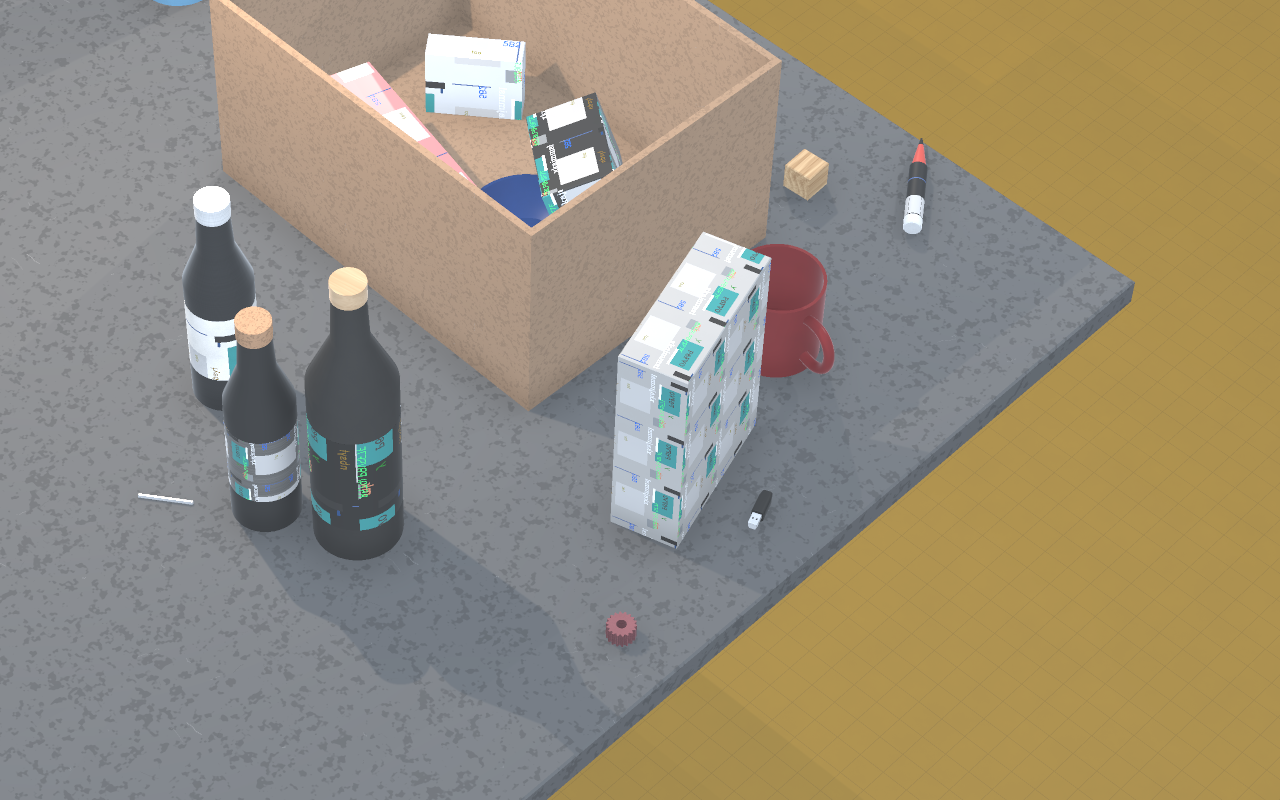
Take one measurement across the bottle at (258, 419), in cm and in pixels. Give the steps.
Real span ≈ 5.9 cm
Edge pixels: (224, 422), (297, 416)
Span in the image = √((297 − 224)² + (422 − 416)²) = 73 px
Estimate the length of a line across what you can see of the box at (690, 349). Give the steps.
Real span ≈ 26.5 cm
Edge pixels: (672, 546), (702, 232)
Span in the image = √((702 − 672)² + (546 − 232)²) = 315 px
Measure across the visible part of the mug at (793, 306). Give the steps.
Real span ≈ 11.2 cm
Edge pixels: (789, 245), (798, 372)
Span in the image = √((798 − 789)² + (372 − 245)²) = 127 px
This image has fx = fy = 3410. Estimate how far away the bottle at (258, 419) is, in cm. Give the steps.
Depth = focal length × real span / span in the image = 3410 × 5.9 / 73 = 275.6 cm
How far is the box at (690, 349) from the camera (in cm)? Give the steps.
Depth = focal length × real span / span in the image = 3410 × 26.5 / 315 = 286.9 cm
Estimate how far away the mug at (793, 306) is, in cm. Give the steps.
Depth = focal length × real span / span in the image = 3410 × 11.2 / 127 = 300.7 cm
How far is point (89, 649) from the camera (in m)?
2.760
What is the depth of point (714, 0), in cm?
419.5
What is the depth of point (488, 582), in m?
2.819
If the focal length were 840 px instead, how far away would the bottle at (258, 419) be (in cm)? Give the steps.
Depth = focal length × real span / span in the image = 840 × 5.9 / 73 = 67.9 cm
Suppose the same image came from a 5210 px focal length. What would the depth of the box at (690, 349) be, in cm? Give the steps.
Depth = focal length × real span / span in the image = 5210 × 26.5 / 315 = 438.3 cm
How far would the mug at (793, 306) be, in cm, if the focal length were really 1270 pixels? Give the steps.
Depth = focal length × real span / span in the image = 1270 × 11.2 / 127 = 112.0 cm
